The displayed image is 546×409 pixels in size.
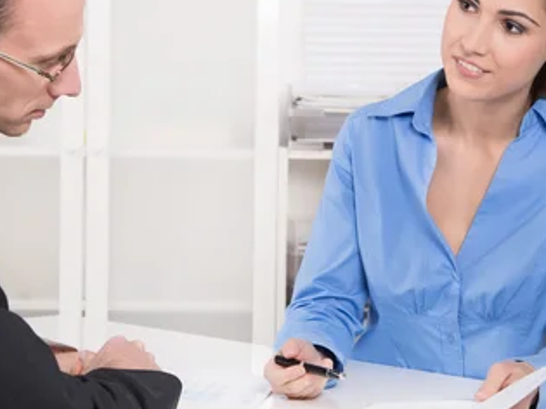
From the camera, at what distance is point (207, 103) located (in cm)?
348

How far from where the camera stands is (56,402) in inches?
52.5

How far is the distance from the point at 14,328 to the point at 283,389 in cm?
56

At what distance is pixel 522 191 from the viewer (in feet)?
7.32

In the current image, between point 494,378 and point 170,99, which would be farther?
point 170,99

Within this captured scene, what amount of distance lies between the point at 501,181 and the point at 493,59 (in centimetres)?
20

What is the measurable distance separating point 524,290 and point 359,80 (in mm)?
1603

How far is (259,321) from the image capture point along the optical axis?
3433 mm

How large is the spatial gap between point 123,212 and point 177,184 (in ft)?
0.53

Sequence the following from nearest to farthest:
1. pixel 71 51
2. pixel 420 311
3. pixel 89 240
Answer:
pixel 71 51, pixel 420 311, pixel 89 240

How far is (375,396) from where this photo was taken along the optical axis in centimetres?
185

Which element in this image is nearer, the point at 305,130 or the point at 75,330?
the point at 75,330

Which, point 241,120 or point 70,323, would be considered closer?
point 70,323

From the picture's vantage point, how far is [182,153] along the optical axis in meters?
3.47

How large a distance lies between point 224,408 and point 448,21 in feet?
2.91

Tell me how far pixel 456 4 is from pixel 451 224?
380mm

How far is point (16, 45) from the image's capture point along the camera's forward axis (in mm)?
1520

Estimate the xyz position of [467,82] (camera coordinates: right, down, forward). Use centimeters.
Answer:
(33, -21, 225)

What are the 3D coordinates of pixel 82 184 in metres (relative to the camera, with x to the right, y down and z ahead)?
(-0.49, -0.05, 3.39)

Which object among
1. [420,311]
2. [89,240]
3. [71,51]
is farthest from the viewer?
[89,240]

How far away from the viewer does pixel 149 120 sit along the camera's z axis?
3472 mm

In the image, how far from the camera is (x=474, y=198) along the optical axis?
230 cm

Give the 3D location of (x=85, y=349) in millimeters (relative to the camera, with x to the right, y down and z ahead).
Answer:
(-294, 227, 2062)
